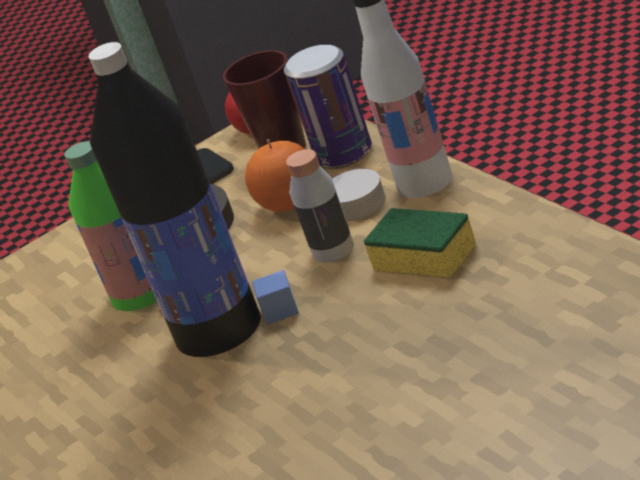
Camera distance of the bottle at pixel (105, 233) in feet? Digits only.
5.3
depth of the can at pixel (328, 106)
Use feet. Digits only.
5.7
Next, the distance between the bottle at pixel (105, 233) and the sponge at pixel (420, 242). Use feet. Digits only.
1.0
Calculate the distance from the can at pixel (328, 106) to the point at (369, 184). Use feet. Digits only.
0.4
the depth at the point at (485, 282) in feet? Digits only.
5.0
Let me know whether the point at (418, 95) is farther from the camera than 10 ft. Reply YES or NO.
NO
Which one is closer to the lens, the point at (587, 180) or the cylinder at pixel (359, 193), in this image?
cylinder at pixel (359, 193)
